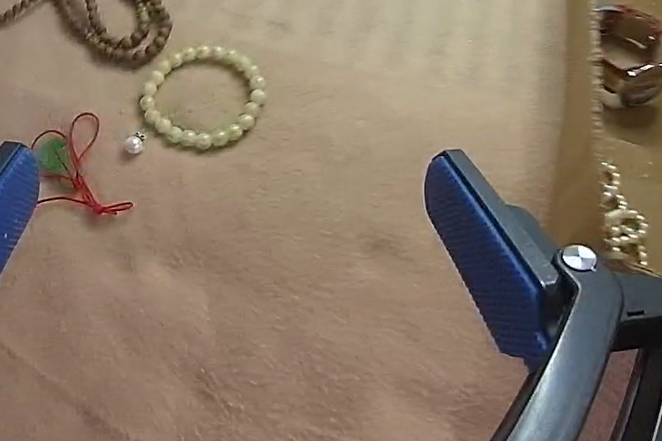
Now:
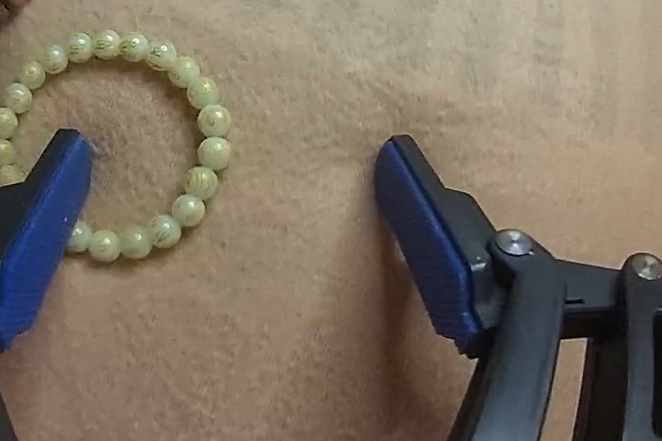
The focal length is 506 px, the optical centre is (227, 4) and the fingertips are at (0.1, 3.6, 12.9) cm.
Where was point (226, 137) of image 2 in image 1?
[264, 89]
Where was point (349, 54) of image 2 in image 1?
[324, 53]
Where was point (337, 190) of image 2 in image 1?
[317, 111]
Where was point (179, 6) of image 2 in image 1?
[238, 35]
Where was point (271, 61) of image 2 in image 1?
[284, 56]
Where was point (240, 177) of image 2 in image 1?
[269, 108]
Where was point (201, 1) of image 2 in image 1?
[250, 32]
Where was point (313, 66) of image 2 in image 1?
[305, 58]
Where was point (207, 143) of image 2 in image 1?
[254, 92]
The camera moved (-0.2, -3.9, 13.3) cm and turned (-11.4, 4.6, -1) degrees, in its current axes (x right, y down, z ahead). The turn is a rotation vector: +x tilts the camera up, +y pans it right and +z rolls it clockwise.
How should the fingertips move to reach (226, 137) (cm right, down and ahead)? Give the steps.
In image 1: (264, 89)
Lens distortion: small
Corrected for the turn = (264, 89) rotated by (11.4, -4.6, 1) degrees = (222, -12)
Disparity in y = -12 - 137 = -149 px
Pixels from centre = -12 - 4 = -16 px
Depth = (focal length * move down - pixels from centre * move ahead) / disparity = (506 * (-3.9) - (-16) * 13.3) / (-149) = (-1973.4 - (-212.8)) / (-149) = -1760.6 / (-149) = 11.8 cm
Right of the camera = (x - centre x) * depth / focal length = (226 - 227) * 11.8 / 506 = 0.0 cm
Down from the camera = (y - centre y) * depth / focal length = (137 - 4) * 11.8 / 506 = 3.1 cm
Offset = (right, down, depth) - fingertips = (0.0, 3.1, 11.8) - (0.1, 3.6, 12.9) = (-0.1, -0.5, -1.1) cm
Would the fingertips close on that exact spot? yes
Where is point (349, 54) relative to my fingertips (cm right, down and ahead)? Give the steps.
In image 1: (324, 53)
Lens distortion: small
Corrected for the turn = (324, 53) rotated by (11.4, -4.6, 1) degrees = (282, -47)
Disparity in y = -47 - 54 = -101 px
Pixels from centre = -47 - 4 = -51 px
Depth = (focal length * move down - pixels from centre * move ahead) / disparity = (506 * (-3.9) - (-51) * 13.3) / (-101) = (-1973.4 - (-678.3)) / (-101) = -1295.1 / (-101) = 12.8 cm
Right of the camera = (x - centre x) * depth / focal length = (349 - 227) * 12.8 / 506 = 3.1 cm
Down from the camera = (y - centre y) * depth / focal length = (54 - 4) * 12.8 / 506 = 1.3 cm
Offset = (right, down, depth) - fingertips = (3.1, 1.3, 12.8) - (0.1, 3.6, 12.9) = (3.0, -2.3, -0.1) cm
Would the fingertips close on that exact spot? no
